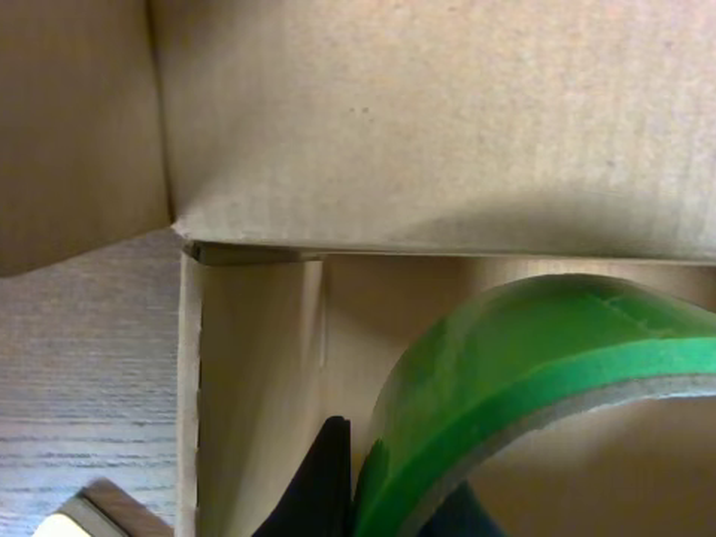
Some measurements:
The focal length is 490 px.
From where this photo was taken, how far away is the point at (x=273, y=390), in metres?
0.115 metres
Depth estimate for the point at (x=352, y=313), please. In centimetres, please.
17.9 centimetres
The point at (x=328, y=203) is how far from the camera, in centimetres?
7.7 centimetres
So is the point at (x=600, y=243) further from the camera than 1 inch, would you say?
Yes
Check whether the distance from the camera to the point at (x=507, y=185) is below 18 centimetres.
Yes
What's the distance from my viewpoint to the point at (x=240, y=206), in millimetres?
79 millimetres
